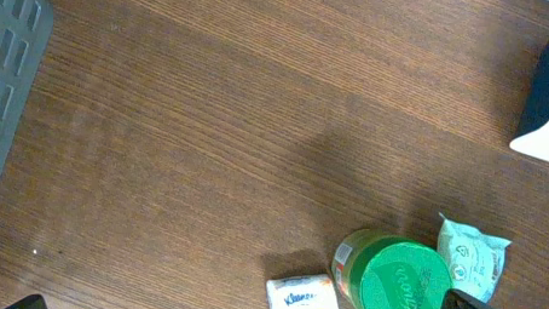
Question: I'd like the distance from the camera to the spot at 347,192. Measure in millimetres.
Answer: approximately 358 millimetres

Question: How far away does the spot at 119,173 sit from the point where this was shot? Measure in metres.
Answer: approximately 0.340 metres

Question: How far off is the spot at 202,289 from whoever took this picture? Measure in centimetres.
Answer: approximately 33.8 centimetres

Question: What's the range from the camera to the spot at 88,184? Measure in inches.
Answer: approximately 13.3 inches

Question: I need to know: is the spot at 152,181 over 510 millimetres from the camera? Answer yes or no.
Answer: no

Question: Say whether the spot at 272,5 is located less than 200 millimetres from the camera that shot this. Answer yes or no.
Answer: no

